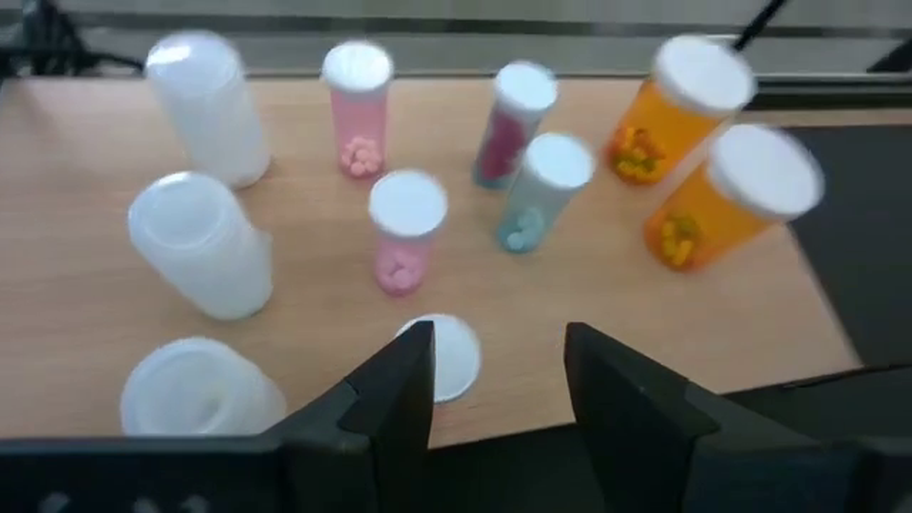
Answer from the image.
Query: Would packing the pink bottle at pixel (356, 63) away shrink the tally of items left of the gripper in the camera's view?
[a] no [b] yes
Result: [b]
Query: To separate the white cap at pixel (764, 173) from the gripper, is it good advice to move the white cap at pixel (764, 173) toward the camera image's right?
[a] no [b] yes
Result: [b]
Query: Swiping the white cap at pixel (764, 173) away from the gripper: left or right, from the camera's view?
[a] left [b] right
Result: [b]
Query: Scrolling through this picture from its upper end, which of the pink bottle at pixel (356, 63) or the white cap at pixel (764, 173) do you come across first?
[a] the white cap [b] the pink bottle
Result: [b]
